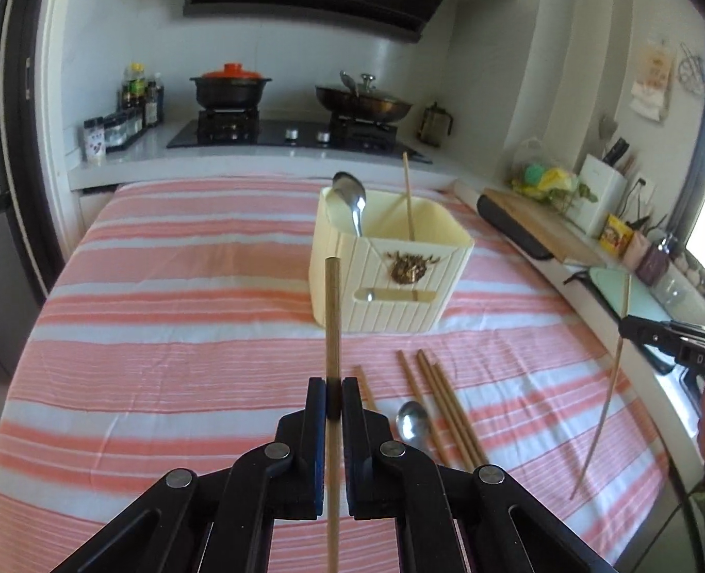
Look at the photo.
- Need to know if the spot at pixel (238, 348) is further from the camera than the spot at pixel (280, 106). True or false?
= false
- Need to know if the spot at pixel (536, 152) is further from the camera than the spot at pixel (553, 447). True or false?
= true
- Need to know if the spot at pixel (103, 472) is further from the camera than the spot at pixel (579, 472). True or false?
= false
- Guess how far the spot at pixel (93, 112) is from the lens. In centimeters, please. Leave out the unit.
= 56
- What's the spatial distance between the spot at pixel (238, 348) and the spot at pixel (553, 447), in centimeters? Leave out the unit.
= 37
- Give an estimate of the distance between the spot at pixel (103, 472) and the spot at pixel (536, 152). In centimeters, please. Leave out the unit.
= 126
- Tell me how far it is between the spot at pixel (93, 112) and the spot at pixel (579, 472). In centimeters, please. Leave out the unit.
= 124
